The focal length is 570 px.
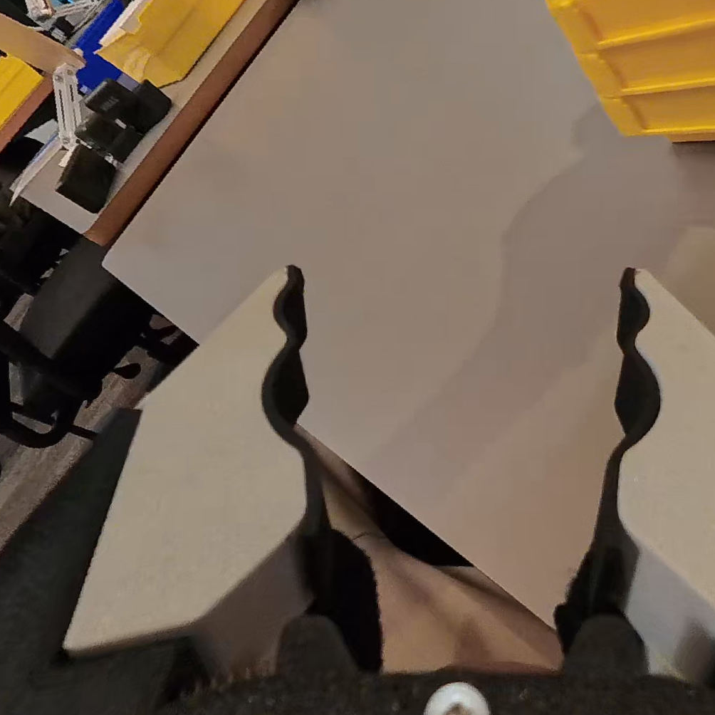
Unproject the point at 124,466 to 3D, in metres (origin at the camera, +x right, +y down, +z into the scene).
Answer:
(-0.030, 0.014, 0.088)

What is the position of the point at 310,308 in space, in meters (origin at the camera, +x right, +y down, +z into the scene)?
(-0.029, -0.039, 0.445)

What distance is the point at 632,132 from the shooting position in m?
0.247

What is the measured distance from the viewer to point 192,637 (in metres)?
0.067

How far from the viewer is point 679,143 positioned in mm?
266

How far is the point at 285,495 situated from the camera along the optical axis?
0.260 feet

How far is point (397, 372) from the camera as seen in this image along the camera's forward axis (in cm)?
34.1

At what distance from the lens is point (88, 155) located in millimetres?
966

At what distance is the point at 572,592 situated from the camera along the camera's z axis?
0.685ft

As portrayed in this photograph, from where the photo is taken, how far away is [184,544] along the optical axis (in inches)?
2.98

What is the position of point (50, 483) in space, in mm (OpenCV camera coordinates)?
(-1072, 448, 2406)

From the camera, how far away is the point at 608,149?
0.301 meters
